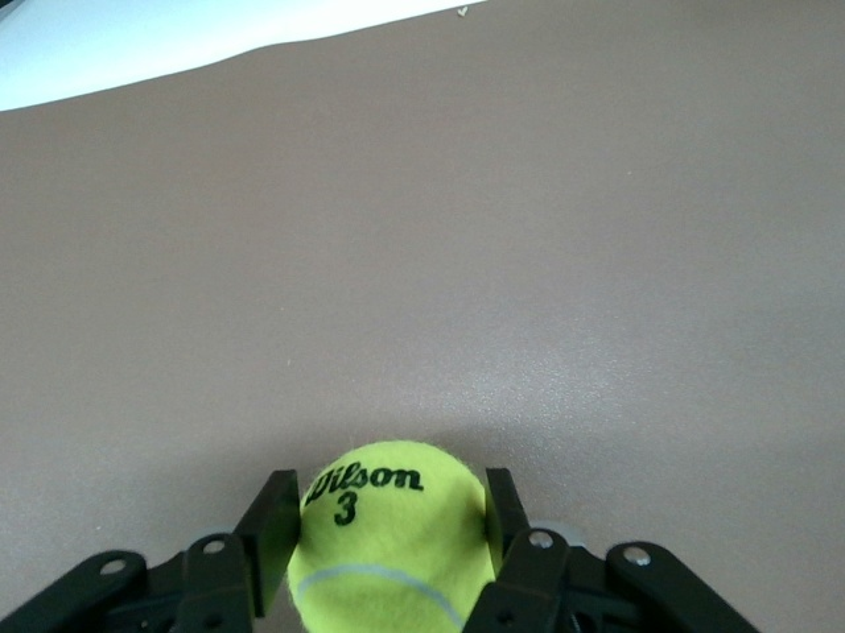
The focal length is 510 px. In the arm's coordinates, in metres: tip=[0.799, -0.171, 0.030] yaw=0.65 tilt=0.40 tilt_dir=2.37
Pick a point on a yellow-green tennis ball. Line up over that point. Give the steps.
Yellow-green tennis ball: pixel (391, 557)
Going straight down, the gripper lands at: (391, 504)
Error right in the image ≈ 0.004 m
Error up in the image ≈ -0.012 m
Image right, in the arm's axes = (cos(yaw), sin(yaw)) = (cos(0.65), sin(0.65)) = (0.796, 0.605)
Image up, in the arm's axes = (-sin(yaw), cos(yaw)) = (-0.605, 0.796)
Move = error right × image right + error up × image up = 0.004 × (0.796, 0.605) + (-0.012) × (-0.605, 0.796) = (0.010, -0.007) m
New position = tip + move = (0.799, -0.171) + (0.010, -0.007) = (0.809, -0.178) m
Length of the move = √(0.010² + (-0.007)²) = 0.012 m
Lined up already (within 0.02 m)? 0.012 < 0.02, so yes
